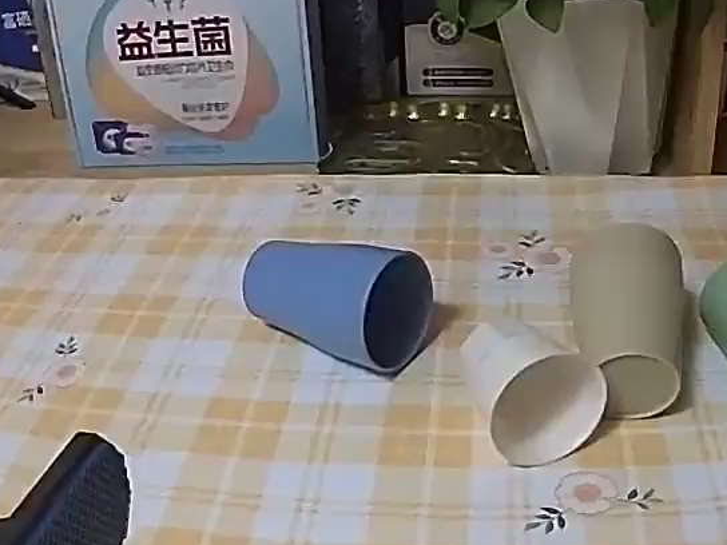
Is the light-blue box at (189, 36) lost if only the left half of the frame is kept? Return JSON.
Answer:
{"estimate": "no"}
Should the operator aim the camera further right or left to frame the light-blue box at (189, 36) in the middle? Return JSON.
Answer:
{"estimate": "left"}
